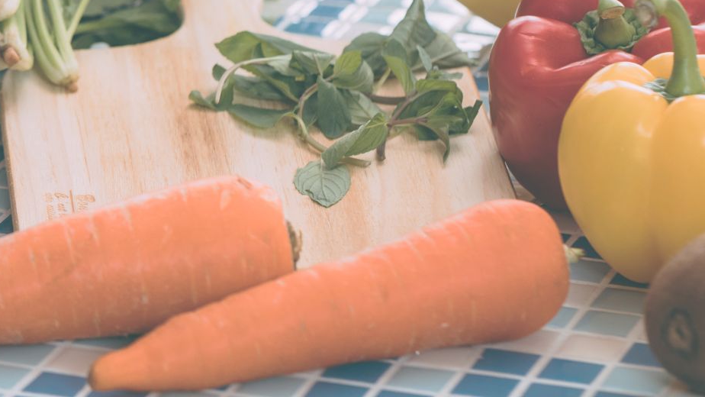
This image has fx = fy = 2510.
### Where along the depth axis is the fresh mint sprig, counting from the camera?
99 centimetres.

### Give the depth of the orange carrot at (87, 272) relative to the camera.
87 centimetres.

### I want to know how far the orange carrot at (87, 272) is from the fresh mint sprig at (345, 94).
17 centimetres.

